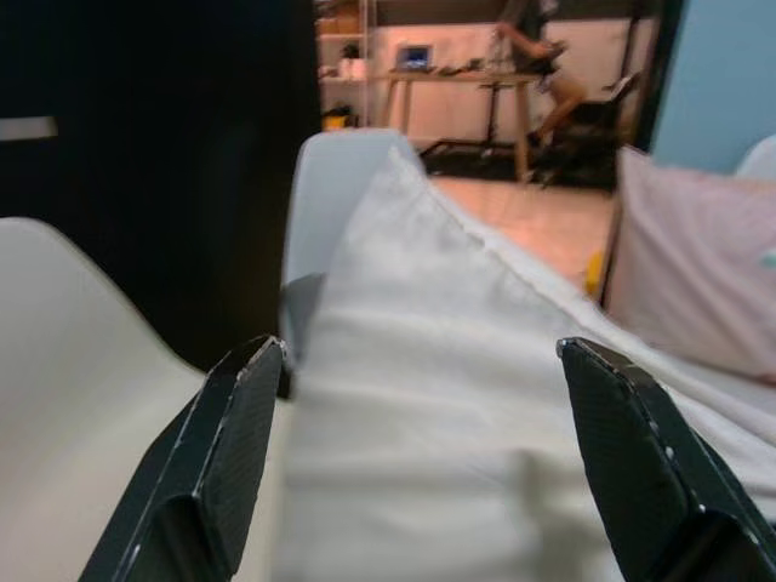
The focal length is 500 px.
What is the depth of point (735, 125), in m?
0.90
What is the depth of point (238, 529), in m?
0.08
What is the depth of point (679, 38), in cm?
87.7
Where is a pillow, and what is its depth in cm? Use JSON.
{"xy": [694, 279], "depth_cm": 81.6}
